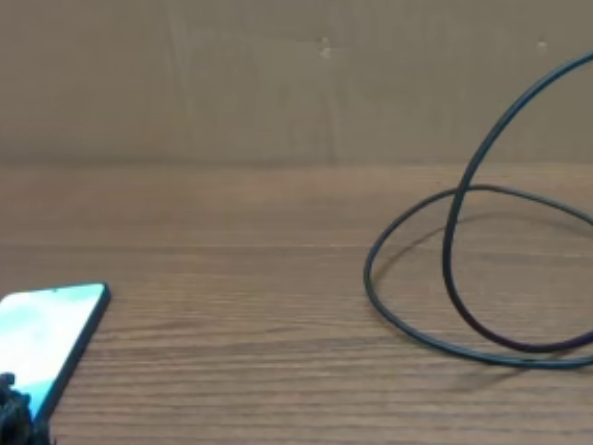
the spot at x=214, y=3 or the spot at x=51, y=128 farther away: The spot at x=51, y=128.
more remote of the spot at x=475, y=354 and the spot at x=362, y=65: The spot at x=362, y=65.
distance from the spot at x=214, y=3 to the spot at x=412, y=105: 20.3 centimeters.
